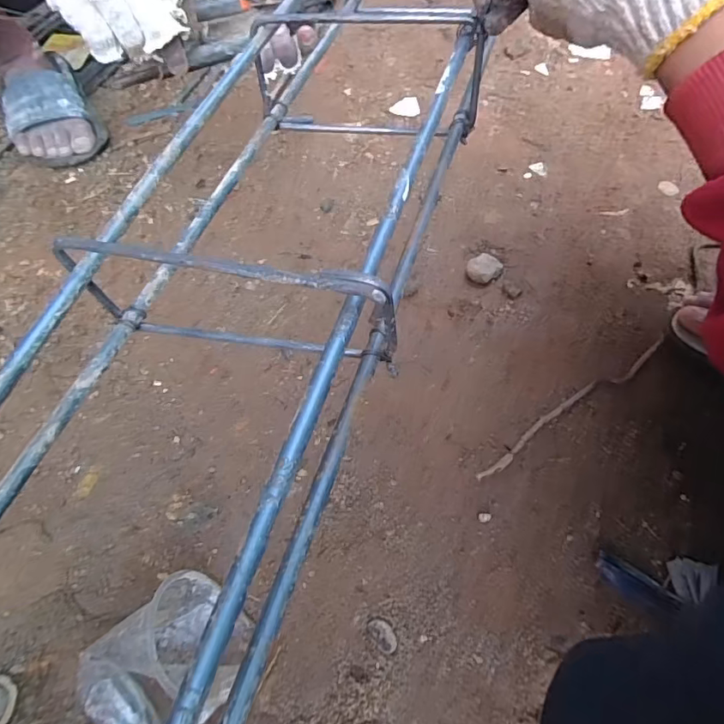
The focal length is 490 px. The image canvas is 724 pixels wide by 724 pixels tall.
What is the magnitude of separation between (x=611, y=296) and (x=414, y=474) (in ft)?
0.943

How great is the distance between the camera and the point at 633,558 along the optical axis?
383 mm

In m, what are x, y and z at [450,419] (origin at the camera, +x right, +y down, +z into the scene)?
(0.080, 0.052, 0.448)

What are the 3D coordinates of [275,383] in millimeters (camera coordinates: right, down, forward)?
(-83, 20, 471)

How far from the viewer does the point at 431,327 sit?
507mm

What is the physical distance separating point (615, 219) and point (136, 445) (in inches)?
22.35

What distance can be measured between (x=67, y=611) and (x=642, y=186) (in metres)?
0.724

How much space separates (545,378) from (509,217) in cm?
22.0

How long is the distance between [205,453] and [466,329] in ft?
0.915

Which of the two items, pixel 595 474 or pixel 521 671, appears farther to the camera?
pixel 595 474

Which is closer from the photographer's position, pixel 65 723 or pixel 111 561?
pixel 65 723

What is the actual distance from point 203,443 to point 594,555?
13.16 inches

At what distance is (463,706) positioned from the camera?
33.5 cm

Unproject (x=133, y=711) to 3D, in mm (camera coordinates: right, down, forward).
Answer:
(-148, 226, 318)

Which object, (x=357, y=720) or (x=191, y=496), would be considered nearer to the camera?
(x=357, y=720)

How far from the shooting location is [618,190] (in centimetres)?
59.9

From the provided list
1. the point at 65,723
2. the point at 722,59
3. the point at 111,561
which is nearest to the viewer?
the point at 722,59

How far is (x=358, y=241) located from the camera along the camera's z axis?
56.9cm

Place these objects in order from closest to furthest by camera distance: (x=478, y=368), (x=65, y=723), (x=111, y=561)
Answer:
(x=65, y=723) < (x=111, y=561) < (x=478, y=368)

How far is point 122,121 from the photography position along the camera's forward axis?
678 mm

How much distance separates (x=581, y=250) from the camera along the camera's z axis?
551 millimetres

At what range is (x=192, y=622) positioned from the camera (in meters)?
0.358

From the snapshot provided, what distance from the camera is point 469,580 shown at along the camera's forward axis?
378 mm
